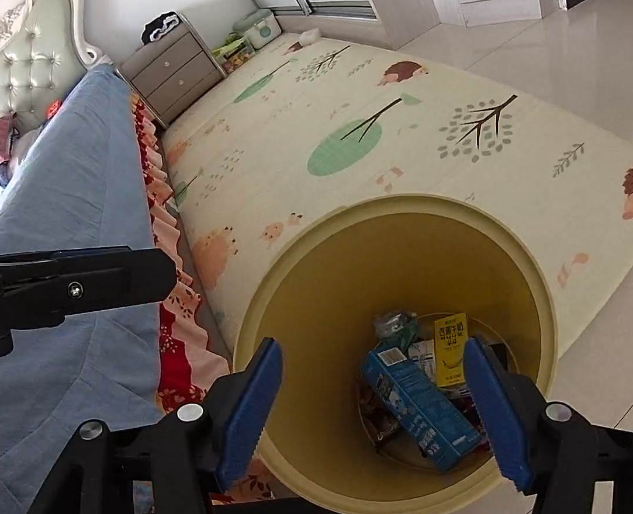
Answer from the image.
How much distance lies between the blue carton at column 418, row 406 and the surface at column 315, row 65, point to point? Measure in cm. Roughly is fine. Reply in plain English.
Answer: The distance separating the blue carton at column 418, row 406 and the surface at column 315, row 65 is roughly 124cm.
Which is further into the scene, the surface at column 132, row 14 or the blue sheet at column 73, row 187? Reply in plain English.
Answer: Of the surface at column 132, row 14 and the blue sheet at column 73, row 187, the more distant from the viewpoint is the surface at column 132, row 14.
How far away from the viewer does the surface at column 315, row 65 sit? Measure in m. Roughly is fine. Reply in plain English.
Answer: In camera coordinates, the surface at column 315, row 65 has a depth of 1.22m.
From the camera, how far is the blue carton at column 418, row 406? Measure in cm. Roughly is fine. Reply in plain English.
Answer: From the viewpoint of this photo, the blue carton at column 418, row 406 is 37cm away.
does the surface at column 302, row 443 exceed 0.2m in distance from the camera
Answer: Yes
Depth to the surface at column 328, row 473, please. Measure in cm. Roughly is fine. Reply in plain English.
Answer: In camera coordinates, the surface at column 328, row 473 has a depth of 28cm.
